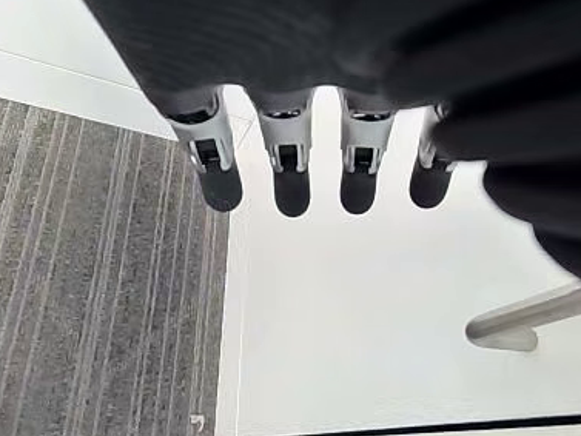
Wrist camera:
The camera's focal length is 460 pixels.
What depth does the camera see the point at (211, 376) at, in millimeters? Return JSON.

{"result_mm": 629}

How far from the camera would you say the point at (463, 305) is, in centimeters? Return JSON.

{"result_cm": 25.8}

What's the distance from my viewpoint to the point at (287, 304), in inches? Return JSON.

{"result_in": 19.9}

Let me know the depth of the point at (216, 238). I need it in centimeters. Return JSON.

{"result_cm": 69.3}

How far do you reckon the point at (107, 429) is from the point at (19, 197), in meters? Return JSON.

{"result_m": 0.294}

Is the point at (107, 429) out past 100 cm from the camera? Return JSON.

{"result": false}

